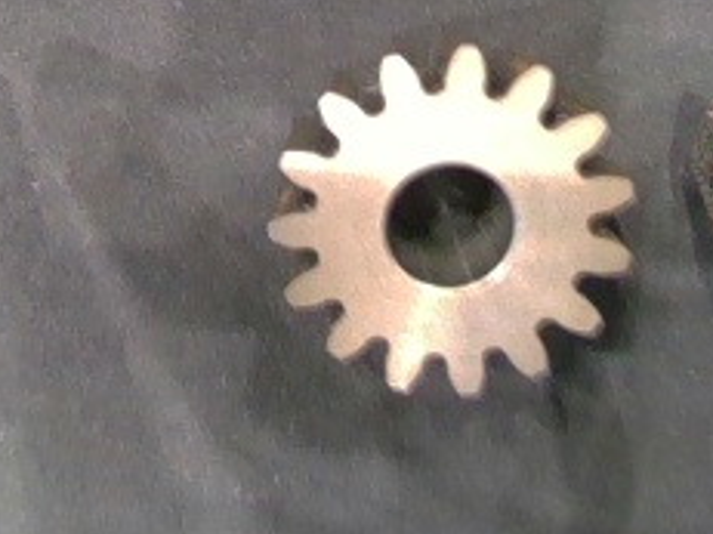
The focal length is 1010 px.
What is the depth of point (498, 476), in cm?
14.8
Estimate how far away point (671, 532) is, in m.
0.147
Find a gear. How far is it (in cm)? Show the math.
Position in the image: (446, 220)
Opposite edges: (440, 357), (467, 46)
Size in pixels = sqrt((467 - 440)^2 + (357 - 46)^2) = 312 px
Real size: about 4.1 cm
Depth = focal length * real size / size in pixels = 1010 * 4.1 / 312 = 13.3 cm
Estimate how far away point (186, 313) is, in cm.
14.8
